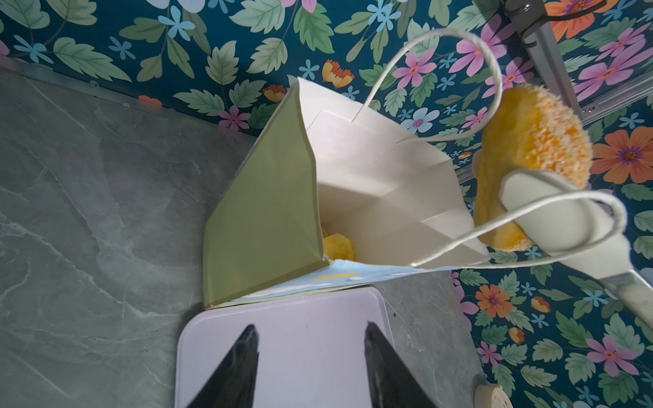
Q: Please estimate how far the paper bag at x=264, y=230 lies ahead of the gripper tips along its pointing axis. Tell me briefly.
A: 7.8 centimeters ahead.
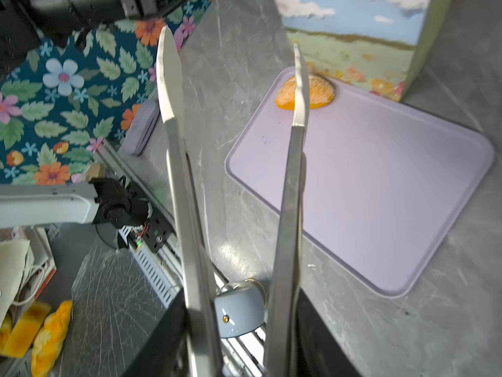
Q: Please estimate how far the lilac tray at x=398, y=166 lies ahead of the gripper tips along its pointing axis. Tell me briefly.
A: 27.9 centimeters ahead.
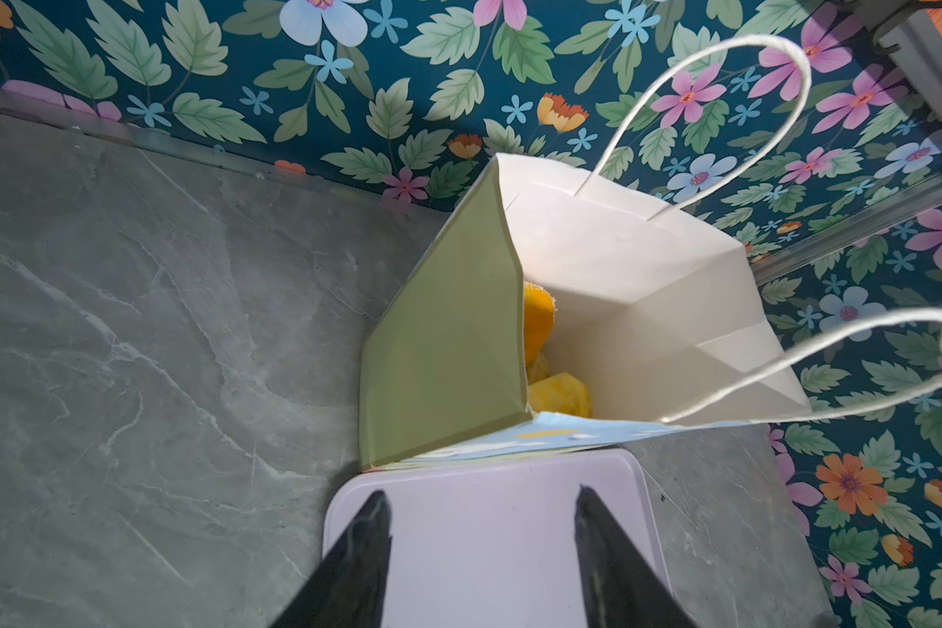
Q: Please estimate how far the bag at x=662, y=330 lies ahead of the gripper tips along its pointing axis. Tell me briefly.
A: 20.1 centimeters ahead.
